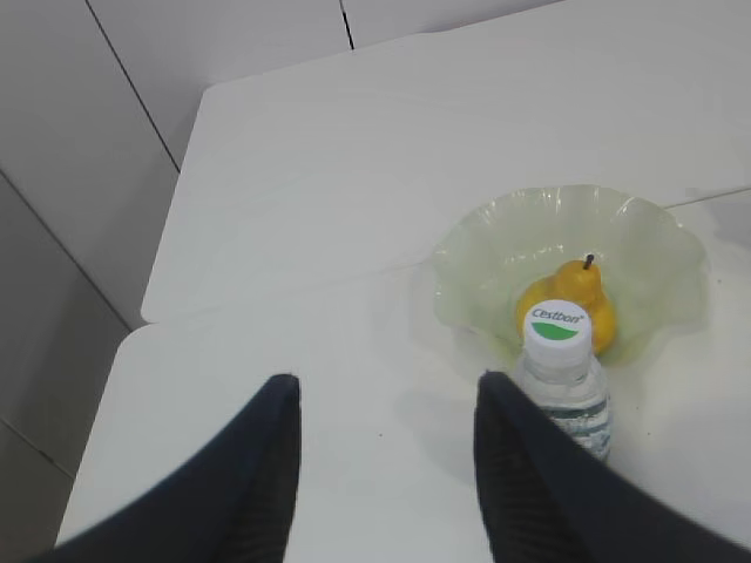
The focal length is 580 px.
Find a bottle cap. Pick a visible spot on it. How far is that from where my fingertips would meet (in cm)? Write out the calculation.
Where the fingertips would meet: pixel (387, 414), depth ≈ 12.0 cm
Bottle cap: pixel (556, 325), depth ≈ 28.4 cm
Forward = object depth − fingertip depth = 28.4 − 12.0 = 16.4 cm
Right of the fingertips ≈ 8.6 cm
Down from the fingertips ≈ -0.1 cm
Straight-line distance = √(forward² + right² + down²) = √(16.4² + 8.6² + (-0.1)²) = 18.5 cm
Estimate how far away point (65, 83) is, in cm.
104.7
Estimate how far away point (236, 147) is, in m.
0.878
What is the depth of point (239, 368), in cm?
54.9
